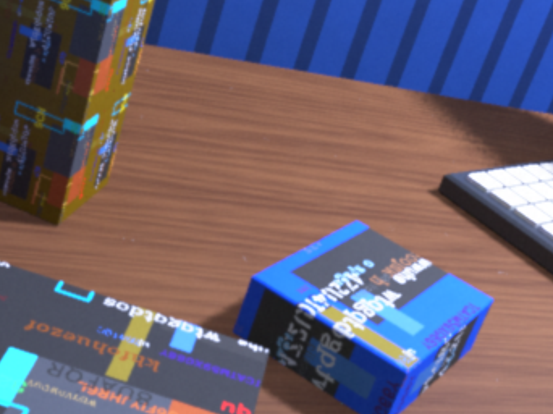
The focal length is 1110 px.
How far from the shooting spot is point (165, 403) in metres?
0.306

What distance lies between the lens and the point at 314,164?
64.3 cm

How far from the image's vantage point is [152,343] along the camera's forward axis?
329mm

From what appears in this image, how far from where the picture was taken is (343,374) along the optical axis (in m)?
0.440

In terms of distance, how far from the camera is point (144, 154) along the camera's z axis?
1.928 feet

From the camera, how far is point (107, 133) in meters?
0.514

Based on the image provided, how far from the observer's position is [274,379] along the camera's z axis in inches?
17.55

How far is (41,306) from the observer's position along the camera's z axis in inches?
12.94

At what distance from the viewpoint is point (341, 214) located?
59.6 cm
